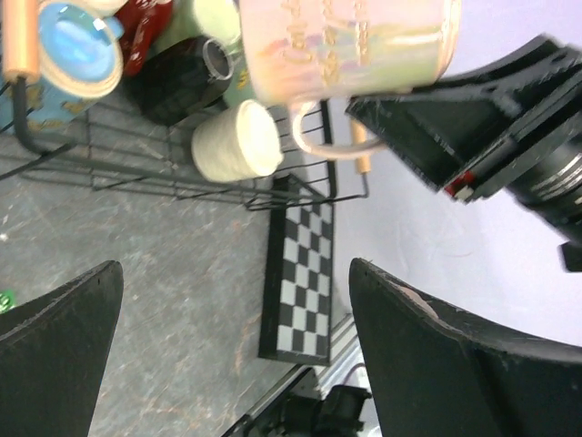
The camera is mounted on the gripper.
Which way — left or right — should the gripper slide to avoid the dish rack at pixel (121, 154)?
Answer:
right
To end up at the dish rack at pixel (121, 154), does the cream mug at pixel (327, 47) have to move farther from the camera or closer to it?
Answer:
farther
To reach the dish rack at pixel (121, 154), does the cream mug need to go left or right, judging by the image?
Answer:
left
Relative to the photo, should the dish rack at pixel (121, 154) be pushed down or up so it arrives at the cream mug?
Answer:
up
